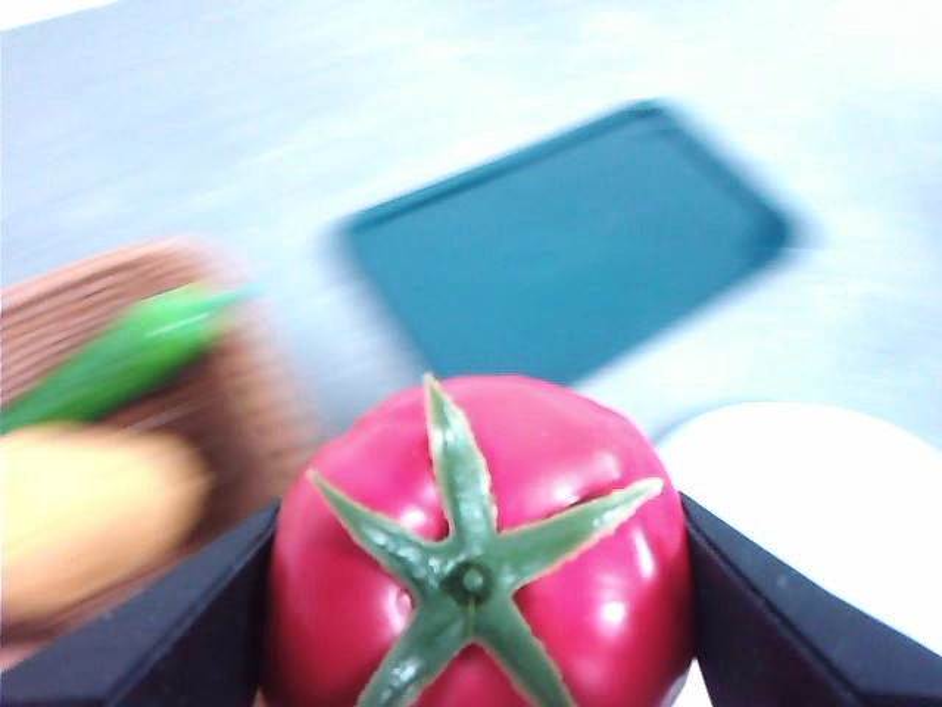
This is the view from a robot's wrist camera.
### How far is it from the fingertips to the green stem located at [471, 576]? No need to be exact. Reply in plain English.
Close to 2 cm.

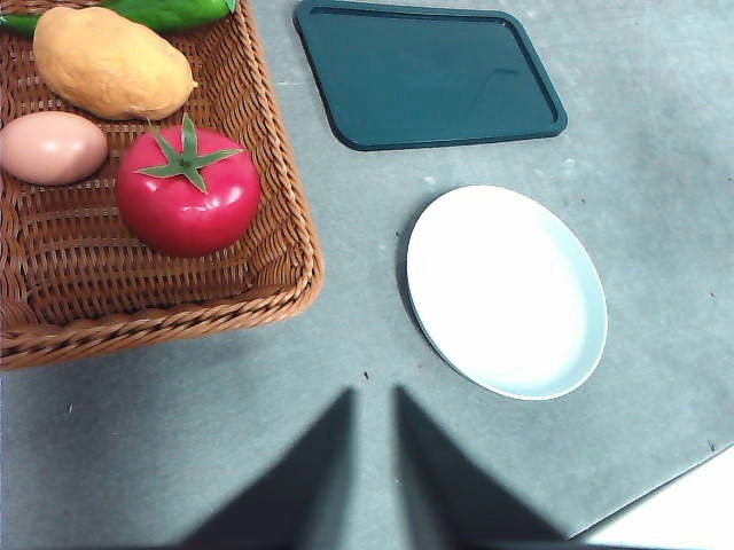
### How far is it from the fingertips to the tan potato? No need to be exact. Reply in plain English.
Close to 30 cm.

